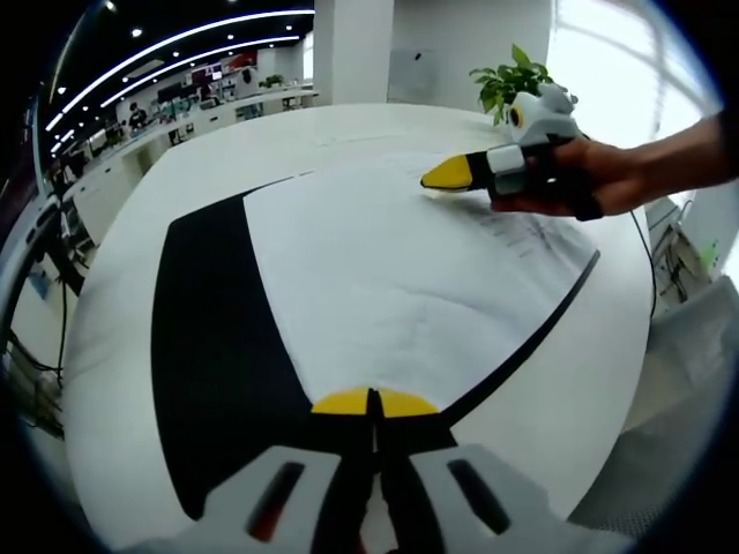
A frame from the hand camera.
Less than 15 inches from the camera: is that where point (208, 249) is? yes
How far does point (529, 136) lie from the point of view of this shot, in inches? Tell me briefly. Point (529, 136) is at a depth of 6.9 inches.
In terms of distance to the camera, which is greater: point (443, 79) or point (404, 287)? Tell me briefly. Of the two, point (443, 79) and point (404, 287), the farther is point (443, 79).
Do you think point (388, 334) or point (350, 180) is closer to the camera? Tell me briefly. Checking point (388, 334) against point (350, 180), the one with less depth is point (388, 334).
